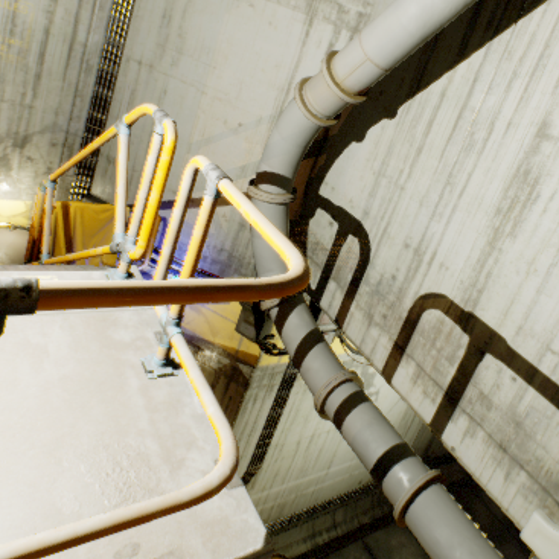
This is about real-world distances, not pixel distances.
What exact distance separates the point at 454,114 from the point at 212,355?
19.1ft

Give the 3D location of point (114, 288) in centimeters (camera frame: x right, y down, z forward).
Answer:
(-45, 1, 149)

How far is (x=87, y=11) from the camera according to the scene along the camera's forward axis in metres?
7.51

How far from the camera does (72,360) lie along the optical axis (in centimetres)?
317

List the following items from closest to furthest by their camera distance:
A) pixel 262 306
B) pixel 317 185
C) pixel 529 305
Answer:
pixel 529 305
pixel 262 306
pixel 317 185

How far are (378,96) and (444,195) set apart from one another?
1760 mm

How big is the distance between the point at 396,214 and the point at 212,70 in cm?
376

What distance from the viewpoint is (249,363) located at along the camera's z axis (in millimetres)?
8681

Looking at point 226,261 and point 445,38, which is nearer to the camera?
point 445,38

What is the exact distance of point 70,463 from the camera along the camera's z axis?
8.57ft

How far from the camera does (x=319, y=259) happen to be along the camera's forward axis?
704 cm

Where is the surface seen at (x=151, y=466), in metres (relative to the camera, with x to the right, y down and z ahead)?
(-0.59, 0.88, 2.71)

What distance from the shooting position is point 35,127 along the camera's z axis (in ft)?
26.9

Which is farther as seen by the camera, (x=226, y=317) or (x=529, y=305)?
(x=226, y=317)

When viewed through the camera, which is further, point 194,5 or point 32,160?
point 32,160

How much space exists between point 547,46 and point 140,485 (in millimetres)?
4704

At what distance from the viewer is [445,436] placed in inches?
208

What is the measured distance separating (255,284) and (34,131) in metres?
7.93

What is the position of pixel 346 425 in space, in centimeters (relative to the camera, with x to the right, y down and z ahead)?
(79, 157, 571)

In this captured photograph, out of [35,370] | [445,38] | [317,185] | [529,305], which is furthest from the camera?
[317,185]

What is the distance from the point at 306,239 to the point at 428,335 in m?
2.56

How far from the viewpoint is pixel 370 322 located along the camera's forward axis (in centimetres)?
617

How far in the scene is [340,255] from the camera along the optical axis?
6646 millimetres
